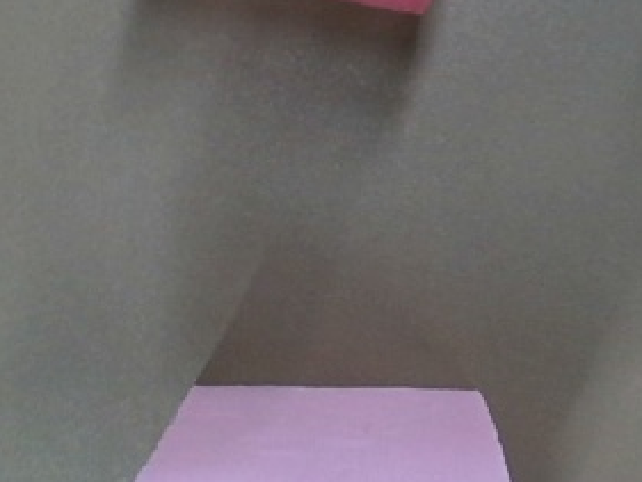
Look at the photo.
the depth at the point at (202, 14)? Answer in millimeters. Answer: From the lens, the point at (202, 14) is about 182 millimeters away.
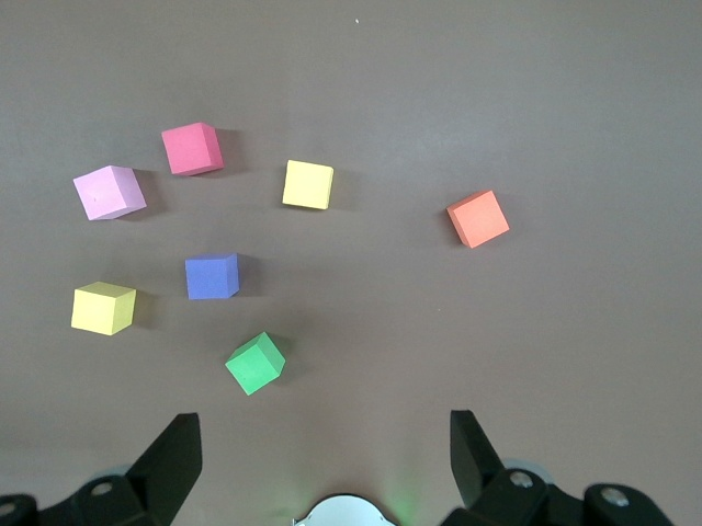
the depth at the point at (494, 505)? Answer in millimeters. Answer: From the lens, the point at (494, 505) is about 94 millimeters away.
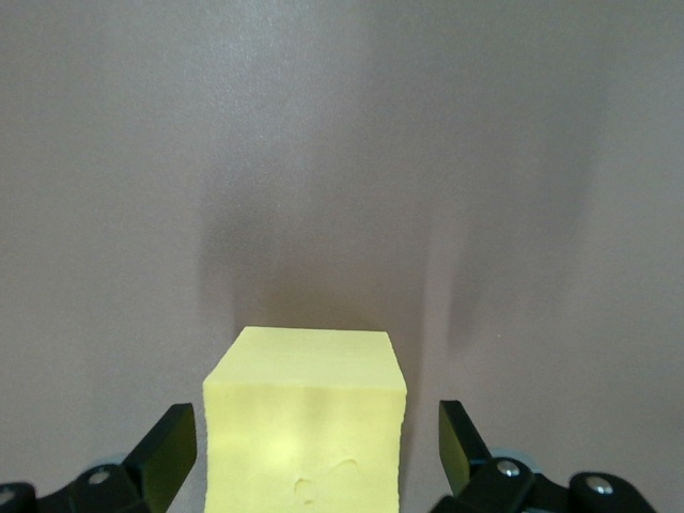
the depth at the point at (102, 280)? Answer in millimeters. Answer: From the lens, the point at (102, 280) is about 176 millimeters away.
